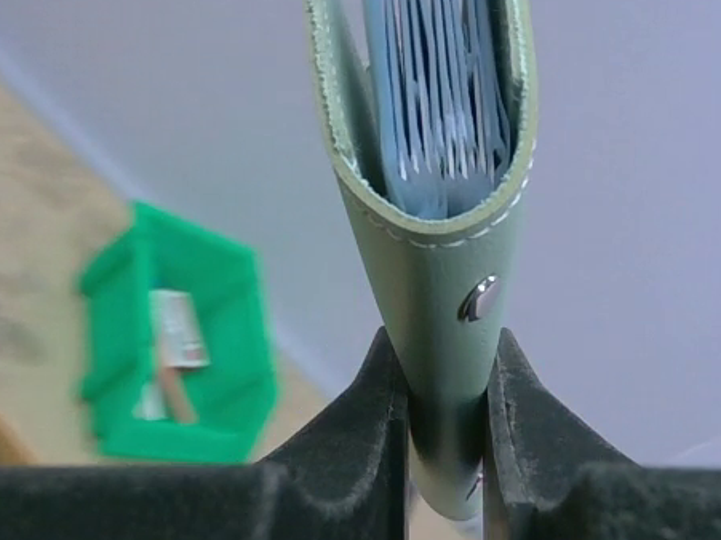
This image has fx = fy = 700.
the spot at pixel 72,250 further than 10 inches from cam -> Yes.
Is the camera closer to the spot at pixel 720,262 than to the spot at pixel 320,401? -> Yes.
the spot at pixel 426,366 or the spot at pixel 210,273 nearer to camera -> The spot at pixel 426,366.
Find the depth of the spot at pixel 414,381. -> ~4.0 inches.
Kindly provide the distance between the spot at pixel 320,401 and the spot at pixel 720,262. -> ~16.4 inches.
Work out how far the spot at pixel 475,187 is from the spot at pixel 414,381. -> ~1.2 inches.
